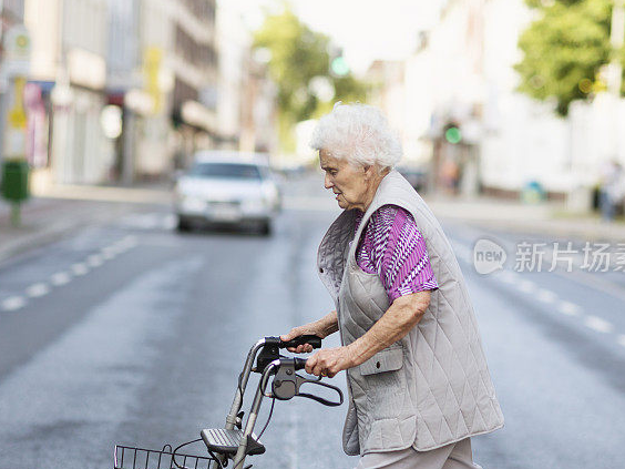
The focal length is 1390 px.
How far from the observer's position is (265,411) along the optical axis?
828 cm

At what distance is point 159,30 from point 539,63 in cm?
3747

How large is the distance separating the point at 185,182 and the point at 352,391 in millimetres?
23558

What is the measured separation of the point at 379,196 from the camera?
390 centimetres

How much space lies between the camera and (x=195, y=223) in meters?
27.2

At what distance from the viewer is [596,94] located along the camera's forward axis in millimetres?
39230

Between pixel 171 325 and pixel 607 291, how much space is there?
26.2ft

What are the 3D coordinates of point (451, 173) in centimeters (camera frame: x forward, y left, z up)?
(6744, -674, 295)

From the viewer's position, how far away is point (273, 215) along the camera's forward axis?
89.8 ft

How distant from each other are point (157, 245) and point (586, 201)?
21.2 meters

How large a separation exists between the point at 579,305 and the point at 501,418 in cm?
1265

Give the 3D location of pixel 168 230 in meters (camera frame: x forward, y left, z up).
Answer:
(28.36, 2.94, 0.09)

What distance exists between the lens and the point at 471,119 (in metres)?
69.5

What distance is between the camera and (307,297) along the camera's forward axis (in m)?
15.9

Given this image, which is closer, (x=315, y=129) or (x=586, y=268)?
(x=315, y=129)

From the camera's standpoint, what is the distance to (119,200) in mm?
40511

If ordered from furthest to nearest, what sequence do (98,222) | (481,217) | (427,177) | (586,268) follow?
1. (427,177)
2. (481,217)
3. (98,222)
4. (586,268)

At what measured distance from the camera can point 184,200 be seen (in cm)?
2680

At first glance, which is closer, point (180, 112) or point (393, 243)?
point (393, 243)

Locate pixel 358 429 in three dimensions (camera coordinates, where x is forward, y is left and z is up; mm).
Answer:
(4035, -134, -568)

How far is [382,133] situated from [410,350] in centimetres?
62

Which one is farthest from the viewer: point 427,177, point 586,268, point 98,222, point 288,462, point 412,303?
point 427,177

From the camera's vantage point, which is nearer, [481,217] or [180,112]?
[481,217]
